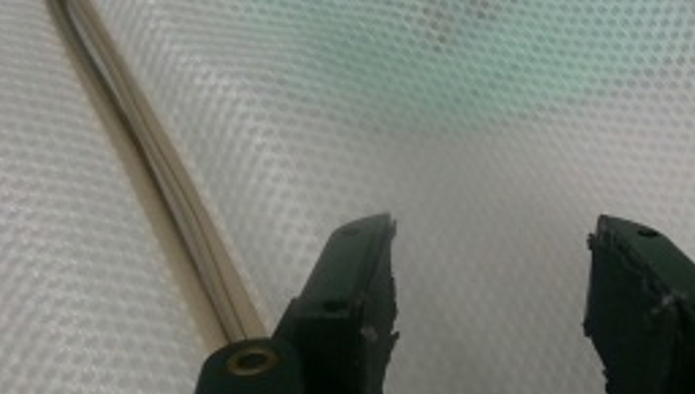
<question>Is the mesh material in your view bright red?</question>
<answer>No, it is whitish.</answer>
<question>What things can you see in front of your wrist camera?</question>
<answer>I can see mesh material, a long zipper-like strip, a blurry greenish patch and my gripper's jaws.</answer>
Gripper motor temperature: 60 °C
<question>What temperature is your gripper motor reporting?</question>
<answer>60 °C</answer>
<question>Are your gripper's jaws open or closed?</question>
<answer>Open</answer>
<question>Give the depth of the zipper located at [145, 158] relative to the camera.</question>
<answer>0.189 meters</answer>
